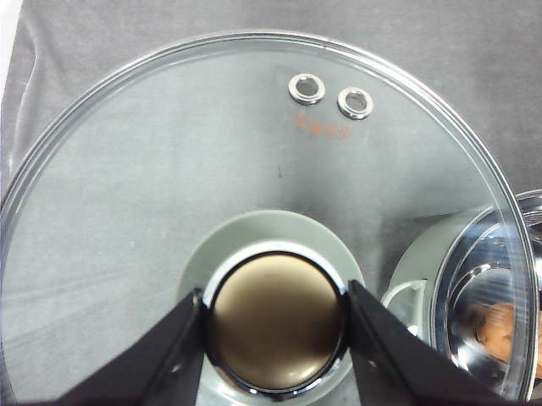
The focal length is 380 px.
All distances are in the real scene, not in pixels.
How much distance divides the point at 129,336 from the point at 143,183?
177 millimetres

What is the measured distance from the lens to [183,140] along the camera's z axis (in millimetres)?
486

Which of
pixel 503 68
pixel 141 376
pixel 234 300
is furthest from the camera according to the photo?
pixel 503 68

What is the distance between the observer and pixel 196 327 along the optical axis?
103 mm

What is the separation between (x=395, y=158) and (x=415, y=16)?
214 mm

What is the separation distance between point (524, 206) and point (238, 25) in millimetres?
416

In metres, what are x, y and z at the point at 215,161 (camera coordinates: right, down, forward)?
(-0.083, -0.052, 0.480)

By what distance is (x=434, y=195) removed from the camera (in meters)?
0.47

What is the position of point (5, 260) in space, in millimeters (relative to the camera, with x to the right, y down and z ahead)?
(-116, 24, 161)

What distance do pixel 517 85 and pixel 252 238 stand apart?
1.721 ft

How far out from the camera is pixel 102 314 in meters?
0.43

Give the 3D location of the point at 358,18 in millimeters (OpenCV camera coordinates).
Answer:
(106, -255, 535)

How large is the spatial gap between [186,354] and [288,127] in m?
0.42

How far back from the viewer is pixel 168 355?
0.09m

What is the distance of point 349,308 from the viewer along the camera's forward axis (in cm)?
11.2

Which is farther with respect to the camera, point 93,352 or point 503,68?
point 503,68

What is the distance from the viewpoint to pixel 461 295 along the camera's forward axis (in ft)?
1.04

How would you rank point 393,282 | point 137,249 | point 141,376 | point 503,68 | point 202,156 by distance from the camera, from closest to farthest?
point 141,376, point 393,282, point 137,249, point 202,156, point 503,68

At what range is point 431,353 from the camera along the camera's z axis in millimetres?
84

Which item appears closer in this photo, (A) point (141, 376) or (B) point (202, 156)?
(A) point (141, 376)

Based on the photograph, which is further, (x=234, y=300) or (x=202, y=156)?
(x=202, y=156)

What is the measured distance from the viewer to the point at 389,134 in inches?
19.28

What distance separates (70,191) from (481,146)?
1.475ft
